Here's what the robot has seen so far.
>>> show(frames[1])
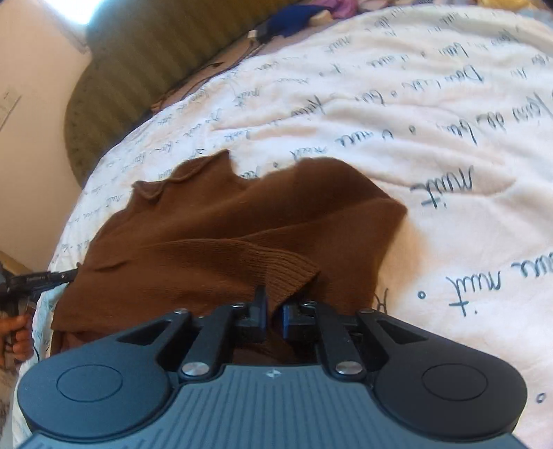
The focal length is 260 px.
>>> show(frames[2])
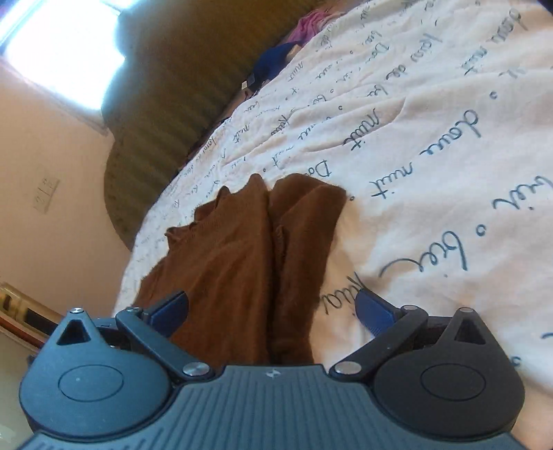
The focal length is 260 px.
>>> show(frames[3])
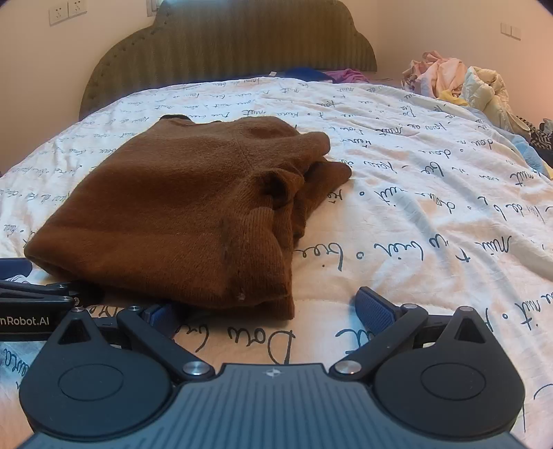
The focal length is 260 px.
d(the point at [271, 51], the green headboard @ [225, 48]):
29.5 cm.
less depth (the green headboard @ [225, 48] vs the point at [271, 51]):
The green headboard @ [225, 48].
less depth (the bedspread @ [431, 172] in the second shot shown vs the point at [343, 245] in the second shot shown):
The bedspread @ [431, 172] in the second shot shown.
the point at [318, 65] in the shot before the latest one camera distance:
33.3 cm.
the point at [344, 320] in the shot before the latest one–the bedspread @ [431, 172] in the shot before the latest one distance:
10.0 cm.
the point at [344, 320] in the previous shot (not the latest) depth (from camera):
13.3 cm.
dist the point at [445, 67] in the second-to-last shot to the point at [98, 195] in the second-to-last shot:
120.1 cm.
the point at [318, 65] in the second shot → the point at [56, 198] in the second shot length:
115.0 cm.
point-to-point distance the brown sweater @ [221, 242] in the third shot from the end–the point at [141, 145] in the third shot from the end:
36.1 cm.
